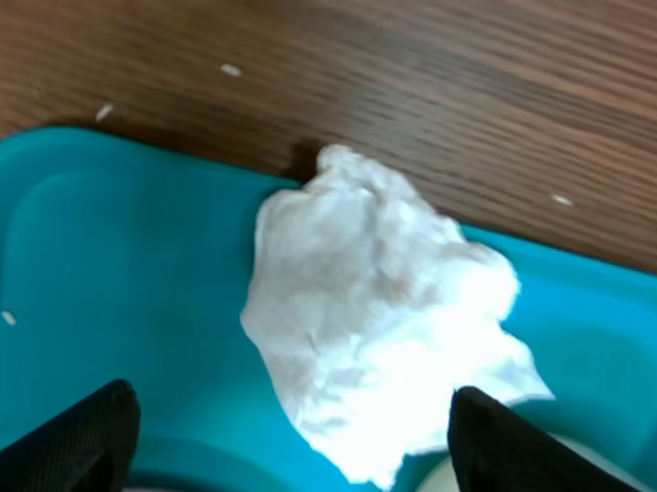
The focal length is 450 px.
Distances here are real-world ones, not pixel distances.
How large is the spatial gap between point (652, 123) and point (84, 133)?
0.639 feet

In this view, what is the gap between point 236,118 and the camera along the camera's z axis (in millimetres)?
152

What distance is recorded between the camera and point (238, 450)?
0.187m

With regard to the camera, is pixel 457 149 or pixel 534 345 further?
pixel 534 345

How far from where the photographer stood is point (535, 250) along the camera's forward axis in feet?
0.512

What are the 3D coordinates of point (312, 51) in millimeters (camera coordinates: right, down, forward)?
(-6, -65, 149)

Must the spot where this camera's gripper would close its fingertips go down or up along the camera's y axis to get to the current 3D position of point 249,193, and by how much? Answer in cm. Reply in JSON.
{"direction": "up", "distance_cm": 5.2}

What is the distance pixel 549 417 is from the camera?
194 mm

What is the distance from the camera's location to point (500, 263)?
0.496ft

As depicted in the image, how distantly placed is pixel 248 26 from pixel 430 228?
3.49 inches

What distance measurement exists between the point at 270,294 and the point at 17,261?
0.325ft

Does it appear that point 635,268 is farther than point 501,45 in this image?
Yes

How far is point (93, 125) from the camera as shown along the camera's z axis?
148 mm

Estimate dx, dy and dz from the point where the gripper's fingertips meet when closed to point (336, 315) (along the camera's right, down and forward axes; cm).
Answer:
(1.0, -1.2, 4.8)

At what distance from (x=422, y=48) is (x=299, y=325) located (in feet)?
0.333

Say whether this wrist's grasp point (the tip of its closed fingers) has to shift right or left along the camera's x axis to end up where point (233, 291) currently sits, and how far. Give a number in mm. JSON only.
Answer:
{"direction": "left", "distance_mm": 28}

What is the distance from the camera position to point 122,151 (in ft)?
0.441

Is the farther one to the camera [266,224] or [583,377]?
[583,377]

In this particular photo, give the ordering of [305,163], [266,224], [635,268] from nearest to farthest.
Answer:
[266,224] < [305,163] < [635,268]

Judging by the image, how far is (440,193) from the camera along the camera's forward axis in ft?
0.547

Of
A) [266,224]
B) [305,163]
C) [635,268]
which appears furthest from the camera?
[635,268]

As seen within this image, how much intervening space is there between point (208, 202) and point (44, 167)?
0.180ft

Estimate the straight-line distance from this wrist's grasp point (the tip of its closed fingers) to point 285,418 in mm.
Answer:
99

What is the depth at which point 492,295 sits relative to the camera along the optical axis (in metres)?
0.154

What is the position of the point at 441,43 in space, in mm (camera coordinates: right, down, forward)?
(38, -68, 152)

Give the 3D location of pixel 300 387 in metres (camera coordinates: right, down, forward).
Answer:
(-0.011, 0.052, 0.164)

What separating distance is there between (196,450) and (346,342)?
89 millimetres
